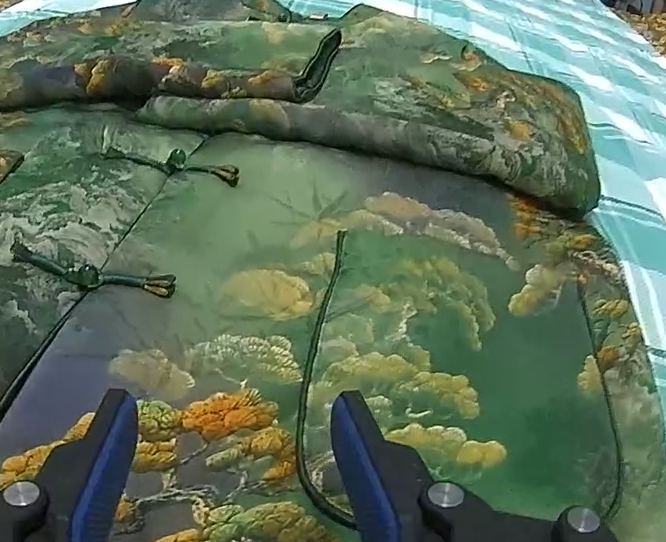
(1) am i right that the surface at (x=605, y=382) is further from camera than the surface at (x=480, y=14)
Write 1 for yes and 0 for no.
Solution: 0
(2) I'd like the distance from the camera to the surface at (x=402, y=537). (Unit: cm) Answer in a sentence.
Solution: I'd estimate 7.3 centimeters.
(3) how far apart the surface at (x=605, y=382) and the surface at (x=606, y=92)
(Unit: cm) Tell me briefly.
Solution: 59.4 centimeters or so.
